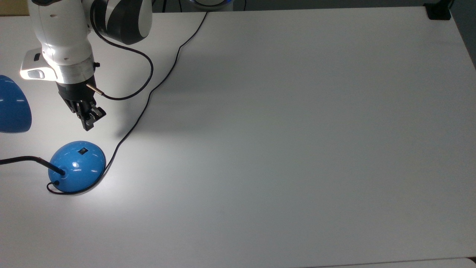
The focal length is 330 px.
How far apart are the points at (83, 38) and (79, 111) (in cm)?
20.3
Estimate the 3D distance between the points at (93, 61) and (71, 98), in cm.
9.1
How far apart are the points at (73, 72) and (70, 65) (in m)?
0.015
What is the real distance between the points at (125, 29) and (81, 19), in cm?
7.5
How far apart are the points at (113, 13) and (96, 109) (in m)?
0.222
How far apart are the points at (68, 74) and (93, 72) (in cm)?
5.0
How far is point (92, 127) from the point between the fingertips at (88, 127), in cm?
1.7
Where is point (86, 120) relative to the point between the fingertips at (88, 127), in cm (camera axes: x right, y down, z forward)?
1.5, -1.6, -4.4
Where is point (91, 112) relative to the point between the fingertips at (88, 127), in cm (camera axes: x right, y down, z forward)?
2.7, -3.3, -4.6
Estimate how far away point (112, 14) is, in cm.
60.3
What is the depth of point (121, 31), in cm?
61.8
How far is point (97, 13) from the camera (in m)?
0.606
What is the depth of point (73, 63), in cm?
61.1
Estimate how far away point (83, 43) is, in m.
0.602
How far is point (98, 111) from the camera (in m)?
0.727
